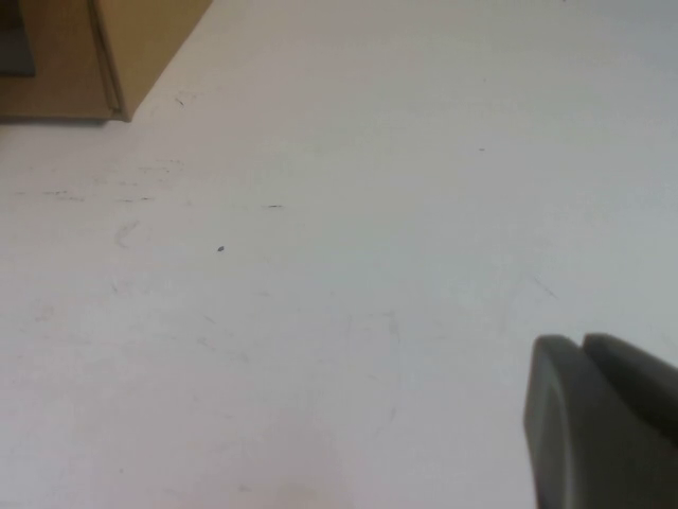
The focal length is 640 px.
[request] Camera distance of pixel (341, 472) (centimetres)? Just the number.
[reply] 24.5
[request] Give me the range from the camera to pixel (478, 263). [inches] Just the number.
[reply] 13.2
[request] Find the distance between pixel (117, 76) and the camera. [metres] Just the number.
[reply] 0.433
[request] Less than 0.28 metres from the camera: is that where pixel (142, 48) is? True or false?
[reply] false
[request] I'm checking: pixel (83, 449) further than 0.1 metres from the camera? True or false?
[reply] true
